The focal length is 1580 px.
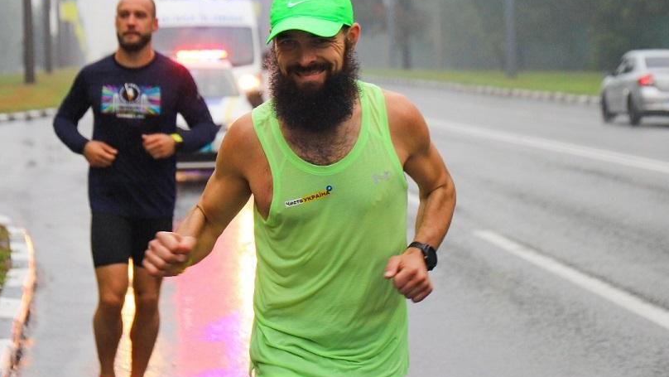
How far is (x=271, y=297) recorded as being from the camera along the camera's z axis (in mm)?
4004

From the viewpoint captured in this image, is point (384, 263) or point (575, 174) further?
point (575, 174)

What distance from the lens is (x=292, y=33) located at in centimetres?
376

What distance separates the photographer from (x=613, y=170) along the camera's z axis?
62.5 ft

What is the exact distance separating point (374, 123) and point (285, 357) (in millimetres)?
628

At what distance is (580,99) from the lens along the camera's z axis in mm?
42711

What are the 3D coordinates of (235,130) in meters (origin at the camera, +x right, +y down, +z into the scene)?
(-0.25, -0.15, 4.05)

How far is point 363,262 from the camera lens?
12.9 ft

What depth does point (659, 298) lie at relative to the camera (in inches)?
387

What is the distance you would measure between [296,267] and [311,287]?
0.06m

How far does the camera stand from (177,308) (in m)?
9.78

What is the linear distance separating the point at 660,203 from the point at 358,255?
38.7 ft

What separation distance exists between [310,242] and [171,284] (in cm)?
688

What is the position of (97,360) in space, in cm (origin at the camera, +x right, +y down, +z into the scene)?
(-126, 91, 836)

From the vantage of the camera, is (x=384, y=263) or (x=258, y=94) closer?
(x=384, y=263)

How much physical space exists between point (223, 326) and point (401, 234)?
5239 mm

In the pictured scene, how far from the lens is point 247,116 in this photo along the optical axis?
408cm

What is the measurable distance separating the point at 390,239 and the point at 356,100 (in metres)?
0.36

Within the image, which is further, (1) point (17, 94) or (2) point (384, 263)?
(1) point (17, 94)

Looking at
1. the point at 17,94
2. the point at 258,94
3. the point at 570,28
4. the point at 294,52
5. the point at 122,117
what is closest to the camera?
the point at 294,52

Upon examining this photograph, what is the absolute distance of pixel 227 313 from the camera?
31.4 ft

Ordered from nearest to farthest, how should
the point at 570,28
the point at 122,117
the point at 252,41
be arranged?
the point at 122,117 → the point at 252,41 → the point at 570,28

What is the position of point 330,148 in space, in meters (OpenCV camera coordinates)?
(-0.01, -0.10, 3.90)
